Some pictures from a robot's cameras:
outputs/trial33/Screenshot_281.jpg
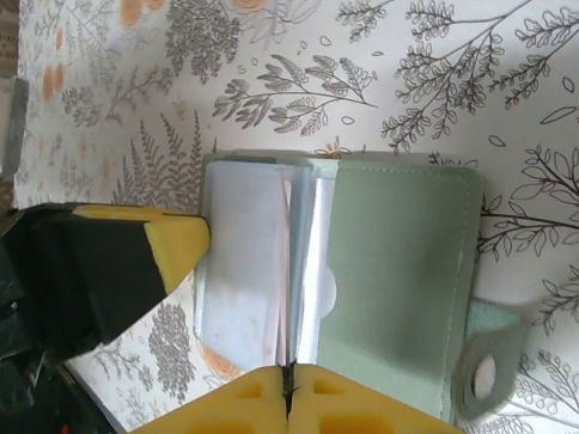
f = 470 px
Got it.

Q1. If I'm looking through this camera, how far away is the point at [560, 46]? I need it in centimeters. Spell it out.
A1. Thirteen centimetres.

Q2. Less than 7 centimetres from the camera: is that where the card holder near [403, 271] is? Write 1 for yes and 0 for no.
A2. 0

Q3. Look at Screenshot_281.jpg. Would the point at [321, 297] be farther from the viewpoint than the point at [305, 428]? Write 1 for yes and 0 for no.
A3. 1

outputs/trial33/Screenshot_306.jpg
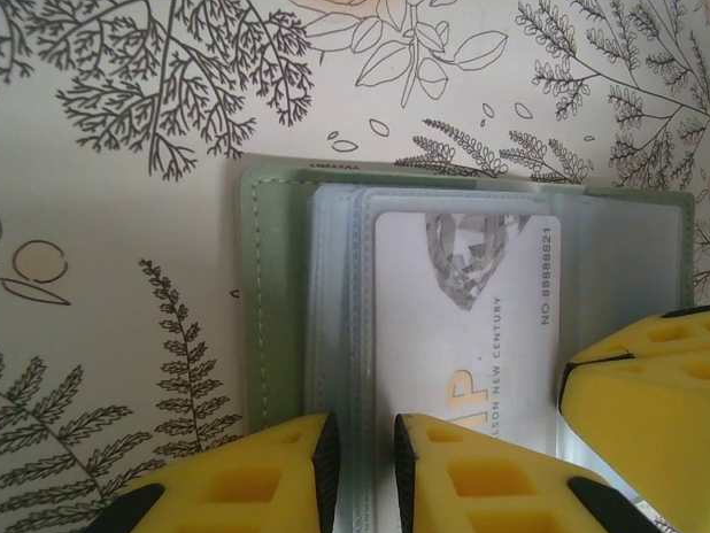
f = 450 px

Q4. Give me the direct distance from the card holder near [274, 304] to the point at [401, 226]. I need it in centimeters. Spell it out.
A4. Three centimetres.

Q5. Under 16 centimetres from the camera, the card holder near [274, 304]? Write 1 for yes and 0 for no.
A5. 1

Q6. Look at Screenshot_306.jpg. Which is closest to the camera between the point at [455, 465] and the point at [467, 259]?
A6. The point at [455, 465].

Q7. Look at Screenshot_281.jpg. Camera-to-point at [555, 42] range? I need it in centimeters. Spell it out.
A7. Thirteen centimetres.

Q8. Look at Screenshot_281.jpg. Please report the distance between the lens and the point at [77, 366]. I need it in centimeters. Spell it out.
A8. Forty-three centimetres.

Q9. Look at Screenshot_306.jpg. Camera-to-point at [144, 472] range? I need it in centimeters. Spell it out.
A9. Eight centimetres.

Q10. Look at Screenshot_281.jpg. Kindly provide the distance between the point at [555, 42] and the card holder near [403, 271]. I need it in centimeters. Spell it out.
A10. Eight centimetres.

